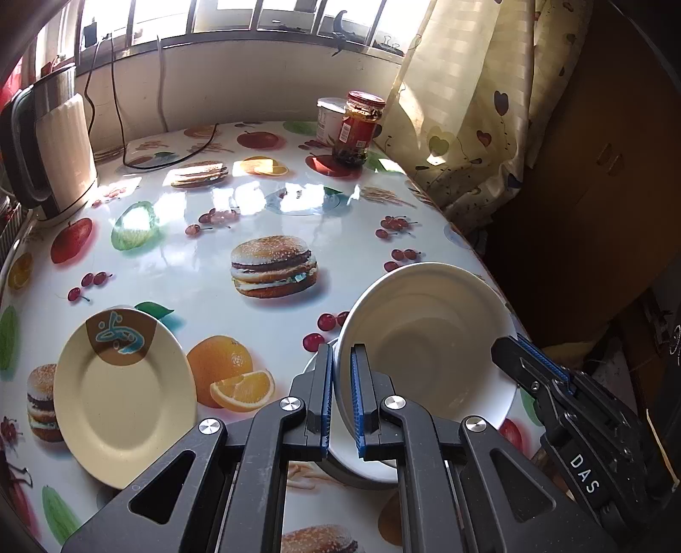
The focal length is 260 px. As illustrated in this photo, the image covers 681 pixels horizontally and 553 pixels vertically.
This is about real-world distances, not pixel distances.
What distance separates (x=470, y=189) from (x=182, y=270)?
0.648 m

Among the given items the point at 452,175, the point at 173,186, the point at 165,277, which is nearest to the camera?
the point at 165,277

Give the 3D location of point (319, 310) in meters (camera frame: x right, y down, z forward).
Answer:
(-0.019, 0.025, 0.257)

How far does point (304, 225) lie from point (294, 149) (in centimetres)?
21.6

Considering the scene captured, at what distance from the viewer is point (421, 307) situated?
0.151m

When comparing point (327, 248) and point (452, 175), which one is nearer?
point (327, 248)

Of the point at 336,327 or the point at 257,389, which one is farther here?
the point at 336,327

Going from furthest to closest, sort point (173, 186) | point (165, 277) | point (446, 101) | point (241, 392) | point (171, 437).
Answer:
point (446, 101) → point (173, 186) → point (165, 277) → point (241, 392) → point (171, 437)

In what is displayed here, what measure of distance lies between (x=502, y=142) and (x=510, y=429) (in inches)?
25.18

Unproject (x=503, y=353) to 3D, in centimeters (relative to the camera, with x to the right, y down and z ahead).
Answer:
(9.8, 4.1, 13.0)

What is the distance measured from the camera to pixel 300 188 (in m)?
0.365

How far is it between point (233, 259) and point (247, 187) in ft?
0.443

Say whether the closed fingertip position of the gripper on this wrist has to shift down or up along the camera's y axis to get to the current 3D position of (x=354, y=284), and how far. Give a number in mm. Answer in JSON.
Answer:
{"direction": "up", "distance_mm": 36}

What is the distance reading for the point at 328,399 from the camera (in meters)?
0.082

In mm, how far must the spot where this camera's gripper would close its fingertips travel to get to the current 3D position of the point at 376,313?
30

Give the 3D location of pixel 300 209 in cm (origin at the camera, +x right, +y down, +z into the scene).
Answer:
(-5.0, -10.1, 33.6)

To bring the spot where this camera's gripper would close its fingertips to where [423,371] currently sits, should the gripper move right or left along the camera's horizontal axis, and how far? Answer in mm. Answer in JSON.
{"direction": "right", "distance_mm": 54}

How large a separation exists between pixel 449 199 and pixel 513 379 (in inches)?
22.22

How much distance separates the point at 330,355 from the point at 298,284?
0.167 metres

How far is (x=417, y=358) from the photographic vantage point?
0.154 metres

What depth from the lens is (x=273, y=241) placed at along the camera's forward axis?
0.961ft

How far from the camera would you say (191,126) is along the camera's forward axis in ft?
1.457

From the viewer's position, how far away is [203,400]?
0.587 feet

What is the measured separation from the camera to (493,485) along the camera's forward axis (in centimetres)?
4.0

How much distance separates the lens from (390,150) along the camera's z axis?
0.569 m

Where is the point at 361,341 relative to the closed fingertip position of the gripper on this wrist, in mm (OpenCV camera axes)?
(12, -5, 5)
